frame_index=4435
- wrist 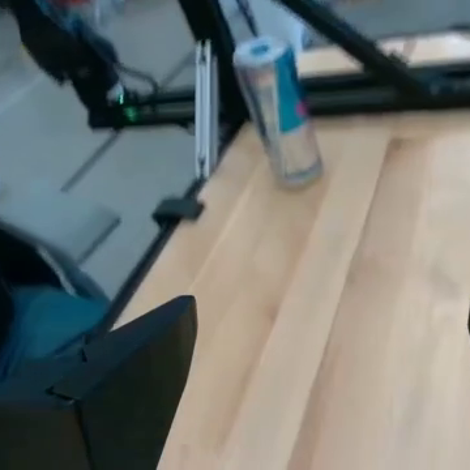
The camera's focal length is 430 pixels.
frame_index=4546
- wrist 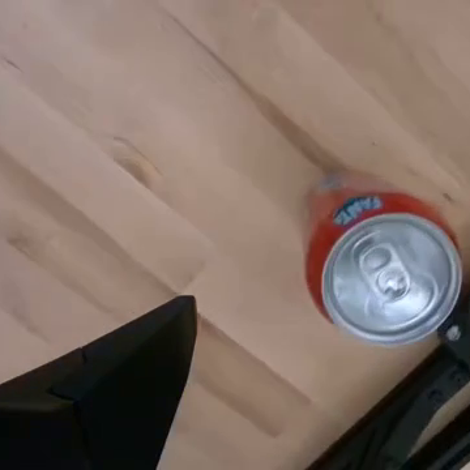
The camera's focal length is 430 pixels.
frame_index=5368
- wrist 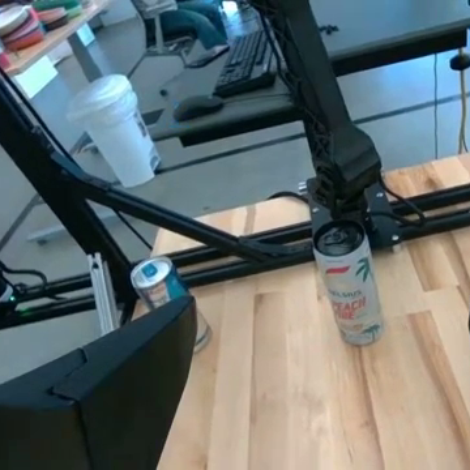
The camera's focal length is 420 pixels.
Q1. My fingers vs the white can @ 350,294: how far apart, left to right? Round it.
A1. 0.04 metres to the right.

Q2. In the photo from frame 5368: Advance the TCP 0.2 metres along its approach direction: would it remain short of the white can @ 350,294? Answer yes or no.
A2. Yes.

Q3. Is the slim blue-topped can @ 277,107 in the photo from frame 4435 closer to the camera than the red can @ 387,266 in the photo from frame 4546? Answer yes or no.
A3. No.

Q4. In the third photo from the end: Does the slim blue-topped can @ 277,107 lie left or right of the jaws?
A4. Left.

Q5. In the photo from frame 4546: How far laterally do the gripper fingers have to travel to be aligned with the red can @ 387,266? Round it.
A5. 0.02 metres to the right.

